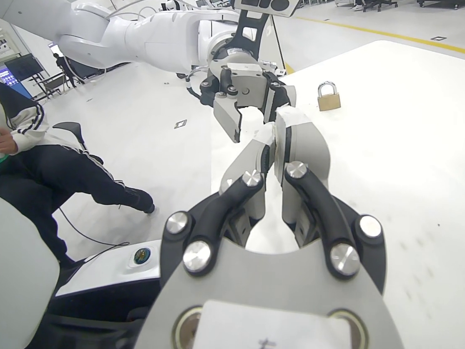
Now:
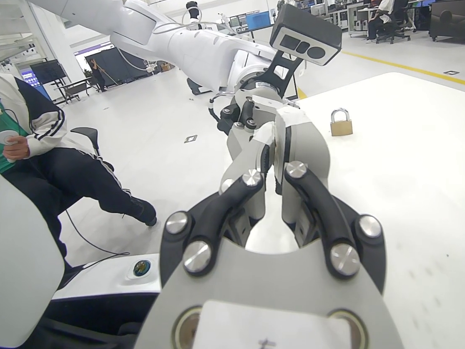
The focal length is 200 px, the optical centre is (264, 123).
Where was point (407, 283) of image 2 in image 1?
[399, 255]
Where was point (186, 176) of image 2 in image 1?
[179, 161]
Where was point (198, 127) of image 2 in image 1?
[187, 111]
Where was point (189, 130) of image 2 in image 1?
[178, 115]
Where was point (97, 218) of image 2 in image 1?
[94, 211]
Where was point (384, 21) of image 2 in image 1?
out of view
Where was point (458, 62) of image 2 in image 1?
[445, 27]
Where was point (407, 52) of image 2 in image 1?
[394, 19]
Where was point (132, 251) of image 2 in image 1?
[132, 240]
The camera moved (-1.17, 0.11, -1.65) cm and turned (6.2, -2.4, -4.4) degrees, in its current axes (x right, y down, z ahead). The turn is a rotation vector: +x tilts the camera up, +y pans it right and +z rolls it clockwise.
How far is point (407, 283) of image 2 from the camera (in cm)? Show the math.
In image 1: (399, 255)
Lens distortion: too large to triangulate
Depth by eye: about 18.2 cm
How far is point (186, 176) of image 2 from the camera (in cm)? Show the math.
In image 1: (179, 161)
Lens distortion: small
Corrected for the turn = (179, 161) rotated by (-6.2, 2.4, 4.4) degrees = (183, 177)
Parallax in x = 183 - 186 = -3 px, too small to triangulate
Depth by eye: about 151.1 cm
